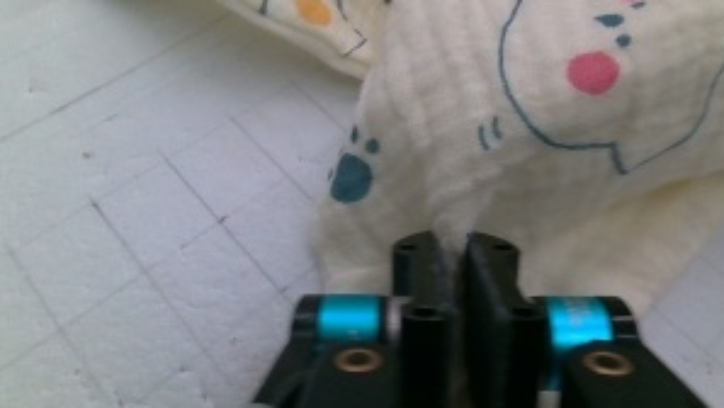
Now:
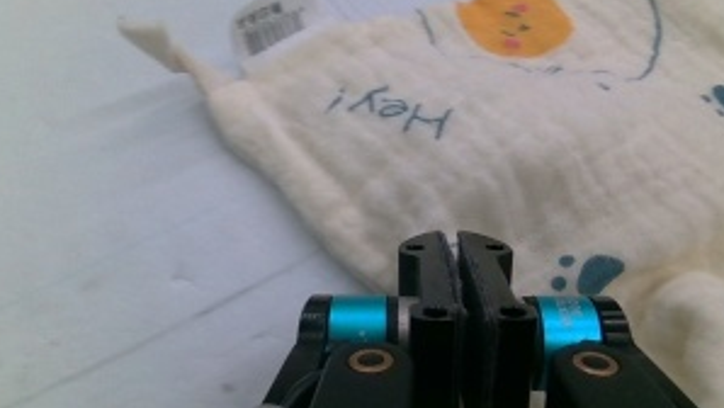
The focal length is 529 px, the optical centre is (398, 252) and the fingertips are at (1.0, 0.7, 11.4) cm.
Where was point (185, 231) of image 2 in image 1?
[34, 56]
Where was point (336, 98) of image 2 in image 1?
out of view
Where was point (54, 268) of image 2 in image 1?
out of view
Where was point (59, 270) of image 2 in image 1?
out of view
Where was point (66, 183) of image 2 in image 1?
out of view
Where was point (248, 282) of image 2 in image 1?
[95, 85]
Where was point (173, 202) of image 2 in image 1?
[20, 36]
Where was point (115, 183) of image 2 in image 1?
out of view
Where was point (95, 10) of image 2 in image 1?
out of view
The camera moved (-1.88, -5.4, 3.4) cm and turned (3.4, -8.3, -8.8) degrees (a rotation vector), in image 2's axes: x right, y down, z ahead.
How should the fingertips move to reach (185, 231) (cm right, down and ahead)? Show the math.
Same point in image 1: (34, 56)
Lens distortion: small
Corrected for the turn = (34, 56) rotated by (-3.4, 8.3, 8.8) degrees = (171, 62)
Disparity in y = 62 - 231 = -169 px
Pixels from centre = 62 - 252 = -190 px
Depth = (focal length * move down - pixels from centre * move ahead) / disparity = (529 * (-5.4) - (-190) * 3.4) / (-169) = (-2856.6 - (-646)) / (-169) = -2210.6 / (-169) = 13.1 cm
Right of the camera = (x - centre x) * depth / focal length = (185 - 398) * 13.1 / 529 = -5.3 cm
Down from the camera = (y - centre y) * depth / focal length = (231 - 252) * 13.1 / 529 = -0.5 cm
Offset = (right, down, depth) - fingertips = (-5.3, -0.5, 13.1) - (1.0, 0.7, 11.4) = (-6.3, -1.2, 1.7) cm
Between the fingers? no
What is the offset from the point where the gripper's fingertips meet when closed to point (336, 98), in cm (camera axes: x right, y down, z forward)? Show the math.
Same point in image 1: out of view, so can't triangulate
Estimated depth ≈ 14.4 cm
Right of the camera = (x - centre x) * depth / focal length = (336 - 398) * 14.4 / 529 = -1.7 cm
Down from the camera = (y - centre y) * depth / focal length = (98 - 252) * 14.4 / 529 = -4.2 cm
Offset = (right, down, depth) - fingertips = (-1.7, -4.2, 14.4) - (1.0, 0.7, 11.4) = (-2.7, -4.9, 3.0) cm
Between the fingers? no
